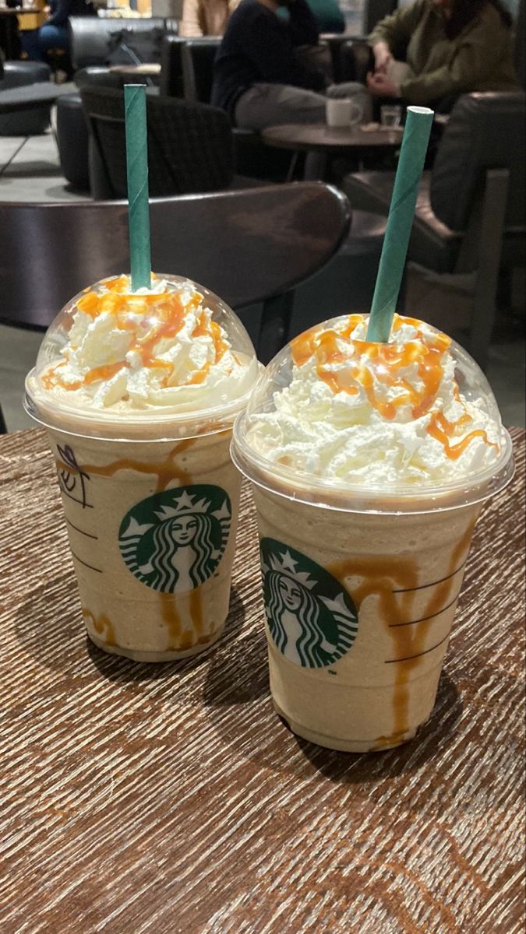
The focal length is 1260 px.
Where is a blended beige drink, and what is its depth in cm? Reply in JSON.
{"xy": [367, 520], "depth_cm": 44.8}
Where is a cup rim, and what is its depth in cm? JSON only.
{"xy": [368, 493], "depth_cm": 44.3}
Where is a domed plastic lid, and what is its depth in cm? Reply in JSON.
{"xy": [375, 421], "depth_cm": 45.4}
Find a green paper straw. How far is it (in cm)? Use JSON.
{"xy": [399, 223], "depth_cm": 44.6}
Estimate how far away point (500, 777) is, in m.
0.49
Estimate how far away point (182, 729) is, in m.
0.50
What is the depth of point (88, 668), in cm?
54.0
